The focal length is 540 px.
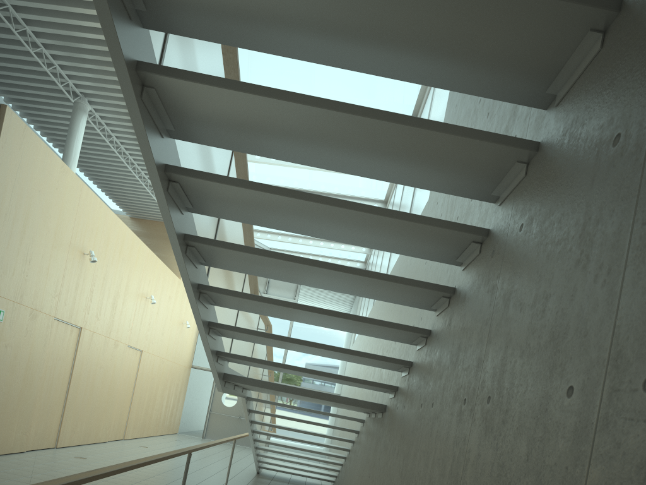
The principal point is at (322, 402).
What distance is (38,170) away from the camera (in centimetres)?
684

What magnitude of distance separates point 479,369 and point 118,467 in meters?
2.01

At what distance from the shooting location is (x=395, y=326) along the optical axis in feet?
11.2

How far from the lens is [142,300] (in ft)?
37.3

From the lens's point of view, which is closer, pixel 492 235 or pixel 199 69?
pixel 492 235

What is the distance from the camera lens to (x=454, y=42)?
5.70 ft

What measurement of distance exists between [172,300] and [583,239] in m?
13.0

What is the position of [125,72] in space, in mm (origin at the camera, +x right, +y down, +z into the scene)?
(-705, -1183, 1918)

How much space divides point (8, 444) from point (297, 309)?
19.3 ft

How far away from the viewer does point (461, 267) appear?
290 cm

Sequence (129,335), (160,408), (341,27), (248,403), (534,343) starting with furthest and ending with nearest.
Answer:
(160,408), (129,335), (248,403), (341,27), (534,343)

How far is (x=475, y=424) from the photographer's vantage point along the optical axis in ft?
6.83

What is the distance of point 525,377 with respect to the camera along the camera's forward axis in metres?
1.66

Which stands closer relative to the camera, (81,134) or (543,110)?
(543,110)

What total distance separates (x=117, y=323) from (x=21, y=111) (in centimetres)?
368

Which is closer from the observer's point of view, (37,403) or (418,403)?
(418,403)

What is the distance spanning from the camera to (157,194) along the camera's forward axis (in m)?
2.52

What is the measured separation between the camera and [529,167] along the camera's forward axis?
2.04 m

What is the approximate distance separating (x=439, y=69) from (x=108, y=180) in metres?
11.2

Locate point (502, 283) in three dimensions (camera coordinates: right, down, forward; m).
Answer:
(0.70, -0.47, 2.10)

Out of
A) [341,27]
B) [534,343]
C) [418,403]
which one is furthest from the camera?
[418,403]

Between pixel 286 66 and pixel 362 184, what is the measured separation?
3864mm

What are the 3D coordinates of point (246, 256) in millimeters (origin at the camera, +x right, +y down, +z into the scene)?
(-426, -820, 3004)
